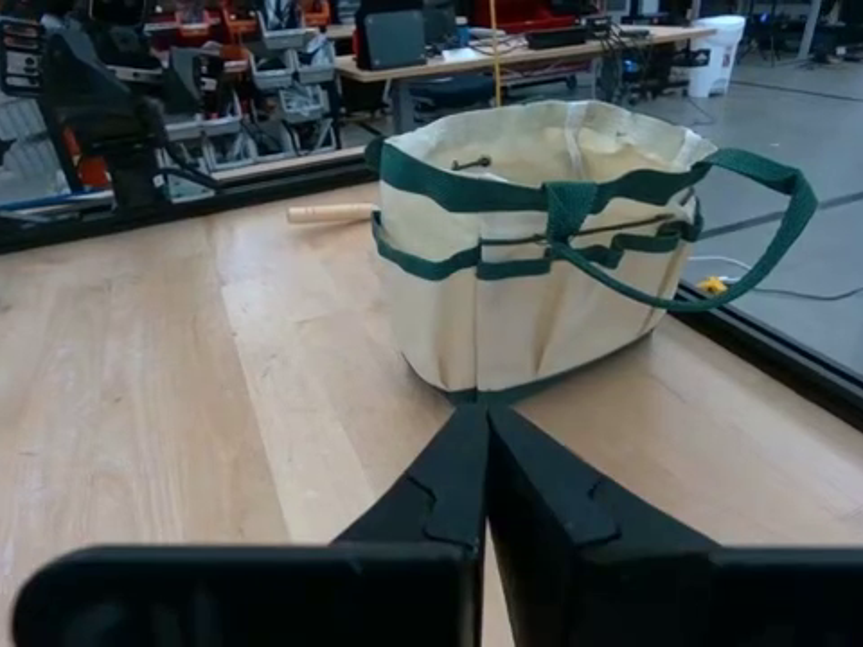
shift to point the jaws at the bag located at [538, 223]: 1.7 in to the right, 0.2 in up
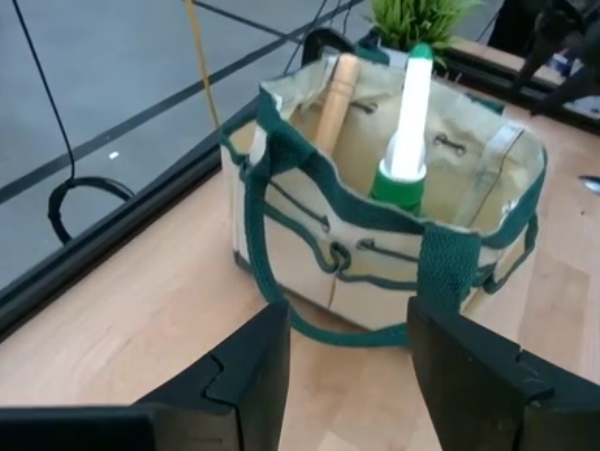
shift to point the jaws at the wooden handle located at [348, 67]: 0.7 in to the right, 2.7 in up
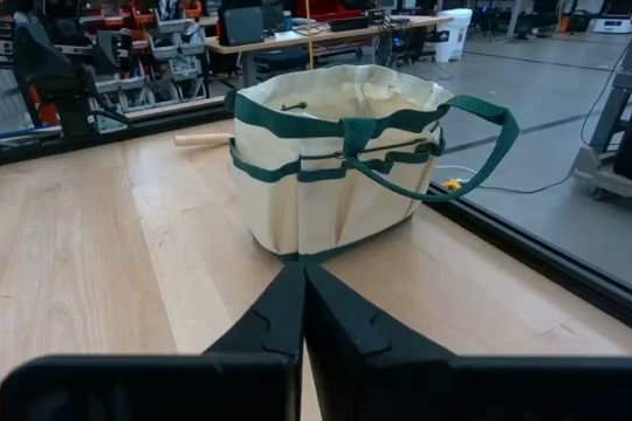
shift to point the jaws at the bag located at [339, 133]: 1.7 in to the right, 0.6 in up
